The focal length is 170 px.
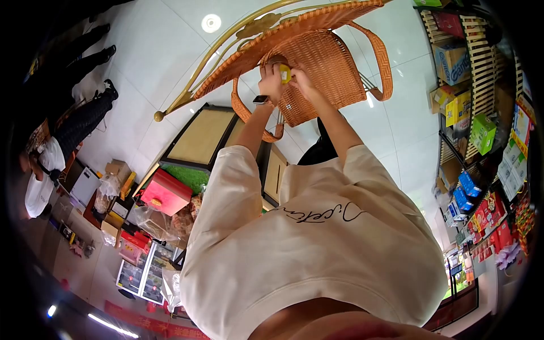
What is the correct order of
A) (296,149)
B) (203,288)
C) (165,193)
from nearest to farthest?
(203,288) → (165,193) → (296,149)

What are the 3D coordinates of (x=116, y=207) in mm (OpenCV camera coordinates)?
(-2443, 562, 1762)

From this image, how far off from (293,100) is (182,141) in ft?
2.100

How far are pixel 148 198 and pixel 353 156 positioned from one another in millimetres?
1240

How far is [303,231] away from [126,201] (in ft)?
9.915

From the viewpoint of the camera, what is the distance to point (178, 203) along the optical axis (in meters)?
1.033

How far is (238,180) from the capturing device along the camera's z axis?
1.091 ft

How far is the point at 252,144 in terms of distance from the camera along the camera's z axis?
426 millimetres

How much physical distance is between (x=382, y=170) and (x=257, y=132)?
0.307 metres

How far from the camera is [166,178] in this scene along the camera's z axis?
36.38 inches

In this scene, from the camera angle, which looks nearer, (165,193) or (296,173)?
(296,173)

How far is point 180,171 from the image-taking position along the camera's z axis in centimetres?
94.1

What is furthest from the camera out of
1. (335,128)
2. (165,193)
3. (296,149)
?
(296,149)

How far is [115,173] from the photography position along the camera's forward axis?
1.693m

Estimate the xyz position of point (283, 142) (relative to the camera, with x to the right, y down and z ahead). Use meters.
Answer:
(0.066, -0.239, 1.483)

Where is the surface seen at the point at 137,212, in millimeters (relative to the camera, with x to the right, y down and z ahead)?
(-1353, 406, 1256)

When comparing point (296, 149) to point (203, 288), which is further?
point (296, 149)

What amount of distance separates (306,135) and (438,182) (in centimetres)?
187.3

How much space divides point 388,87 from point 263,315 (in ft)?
2.192

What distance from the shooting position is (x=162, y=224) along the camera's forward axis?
1.085 m

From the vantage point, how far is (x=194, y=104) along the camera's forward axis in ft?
4.250

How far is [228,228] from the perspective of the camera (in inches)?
10.52
